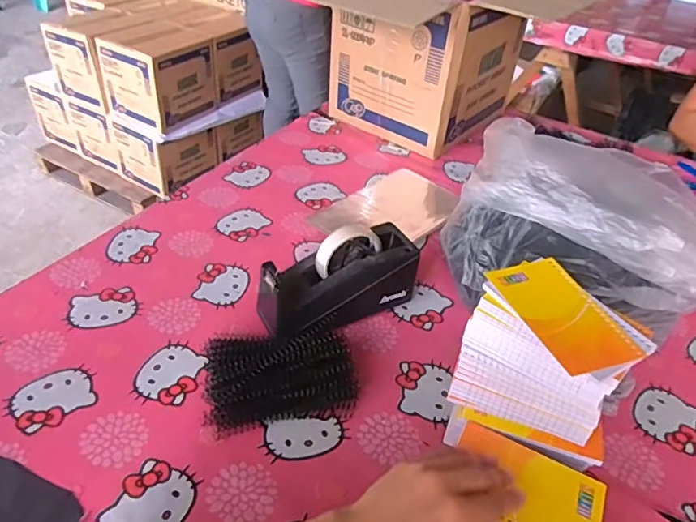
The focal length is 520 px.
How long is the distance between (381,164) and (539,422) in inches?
25.20

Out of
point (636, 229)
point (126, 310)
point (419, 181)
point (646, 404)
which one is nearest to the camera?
point (636, 229)

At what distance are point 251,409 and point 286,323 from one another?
115 mm

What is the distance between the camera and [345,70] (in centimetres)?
111.1

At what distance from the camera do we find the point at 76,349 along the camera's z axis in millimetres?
637

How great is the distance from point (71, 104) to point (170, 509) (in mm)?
2373

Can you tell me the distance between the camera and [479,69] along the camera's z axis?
1.019 m

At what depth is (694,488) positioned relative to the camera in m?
0.548

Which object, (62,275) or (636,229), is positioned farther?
(62,275)

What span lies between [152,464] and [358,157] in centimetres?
70.0

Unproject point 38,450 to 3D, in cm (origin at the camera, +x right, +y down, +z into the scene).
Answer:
(-31.5, 19.3, 53.2)

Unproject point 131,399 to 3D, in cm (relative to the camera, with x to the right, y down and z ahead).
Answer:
(-24.2, 15.5, 58.5)

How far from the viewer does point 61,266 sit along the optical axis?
2.455ft

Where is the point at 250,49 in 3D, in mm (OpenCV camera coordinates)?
(-439, -950, 2349)

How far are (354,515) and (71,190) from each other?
254.5 centimetres

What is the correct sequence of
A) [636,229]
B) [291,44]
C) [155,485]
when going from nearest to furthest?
[155,485] < [636,229] < [291,44]

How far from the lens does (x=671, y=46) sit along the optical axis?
6.144 ft

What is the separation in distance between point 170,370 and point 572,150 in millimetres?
557

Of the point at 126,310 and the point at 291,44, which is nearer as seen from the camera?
the point at 126,310

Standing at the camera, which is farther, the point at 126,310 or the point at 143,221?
the point at 143,221

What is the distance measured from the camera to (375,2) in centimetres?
97.7

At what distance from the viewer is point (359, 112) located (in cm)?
112.9

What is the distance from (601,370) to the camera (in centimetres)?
41.7
